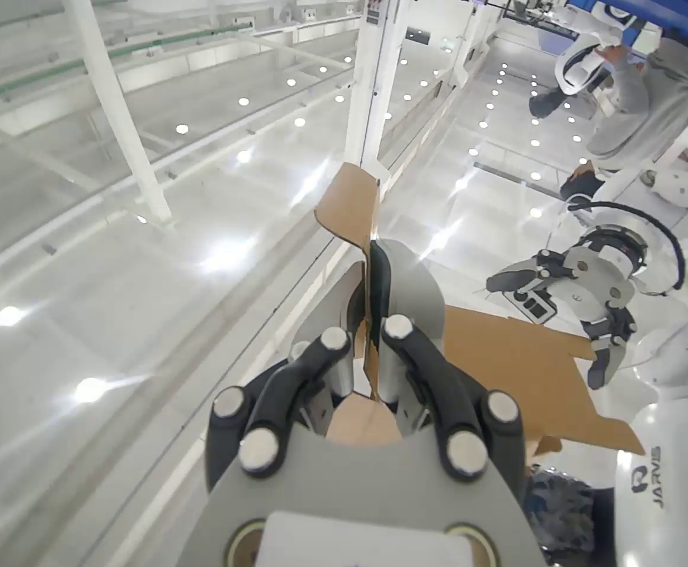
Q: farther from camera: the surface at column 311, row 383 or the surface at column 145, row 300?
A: The surface at column 145, row 300
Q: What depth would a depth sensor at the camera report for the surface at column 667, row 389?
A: 39.0cm
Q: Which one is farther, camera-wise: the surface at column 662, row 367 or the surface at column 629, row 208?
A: The surface at column 662, row 367
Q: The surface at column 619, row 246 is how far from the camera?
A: 27.7cm
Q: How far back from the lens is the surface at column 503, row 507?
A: 5.1cm
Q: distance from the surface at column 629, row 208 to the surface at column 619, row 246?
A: 5.2cm
